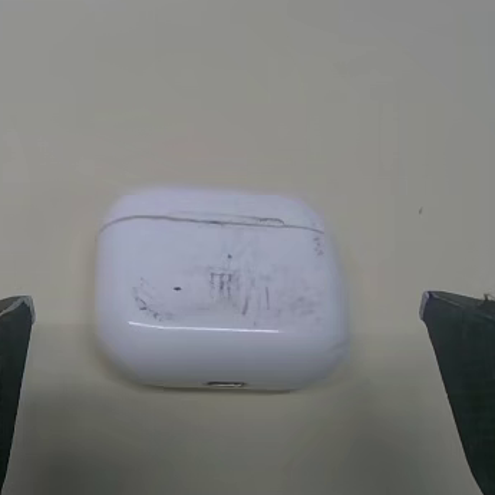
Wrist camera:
Do you know how wide the case is? 4.8 centimeters or so.
